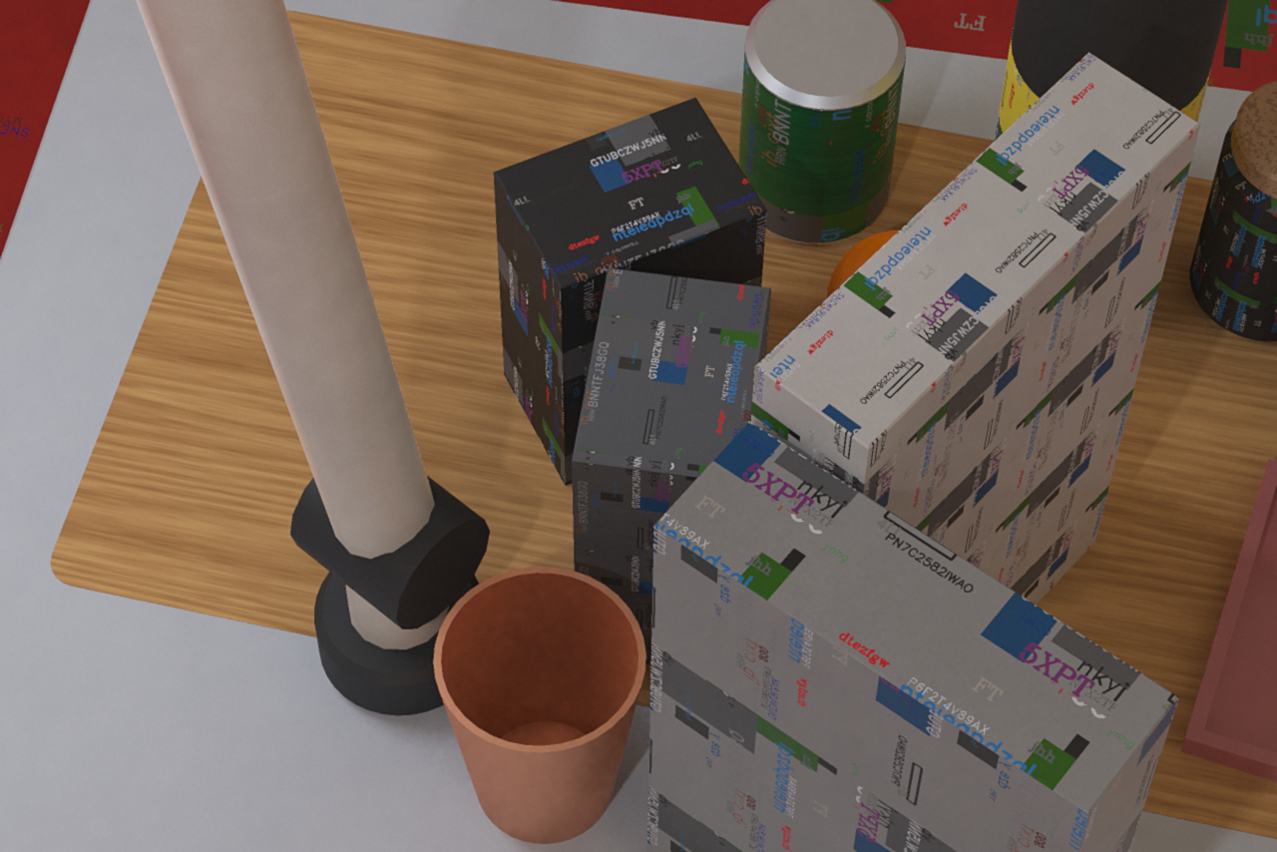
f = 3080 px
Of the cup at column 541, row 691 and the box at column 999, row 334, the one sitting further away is the cup.
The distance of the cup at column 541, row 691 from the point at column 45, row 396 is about 0.29 meters.
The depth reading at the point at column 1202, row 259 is 1.44 meters.
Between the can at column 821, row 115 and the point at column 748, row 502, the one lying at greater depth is the can at column 821, row 115.
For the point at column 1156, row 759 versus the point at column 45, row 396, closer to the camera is the point at column 1156, row 759.
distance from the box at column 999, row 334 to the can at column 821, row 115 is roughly 0.32 meters
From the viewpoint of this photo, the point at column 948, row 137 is 1.52 meters away.
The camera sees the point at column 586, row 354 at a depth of 1.33 meters.
